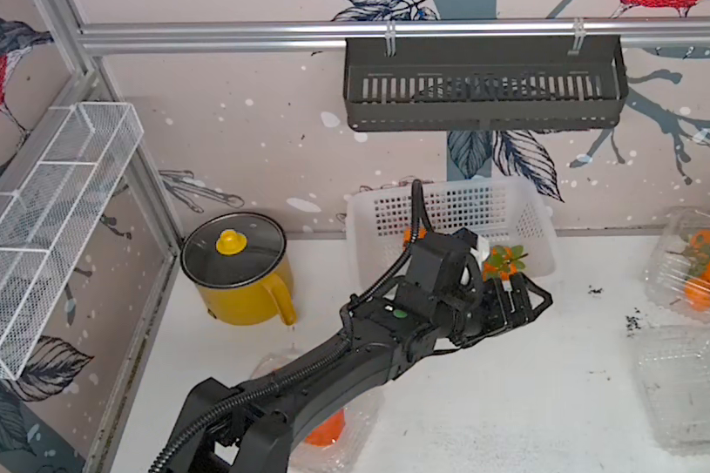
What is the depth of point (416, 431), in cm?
96.6
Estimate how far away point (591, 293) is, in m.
1.14
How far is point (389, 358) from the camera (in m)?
0.64
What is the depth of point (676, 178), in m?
1.19
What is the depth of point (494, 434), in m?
0.96
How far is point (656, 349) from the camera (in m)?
1.05
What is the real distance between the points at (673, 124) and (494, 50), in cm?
37.0
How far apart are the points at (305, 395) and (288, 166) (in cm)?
70.3
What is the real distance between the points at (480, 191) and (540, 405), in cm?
42.6
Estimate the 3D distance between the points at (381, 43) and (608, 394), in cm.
64.0
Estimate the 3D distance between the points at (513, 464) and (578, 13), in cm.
67.8
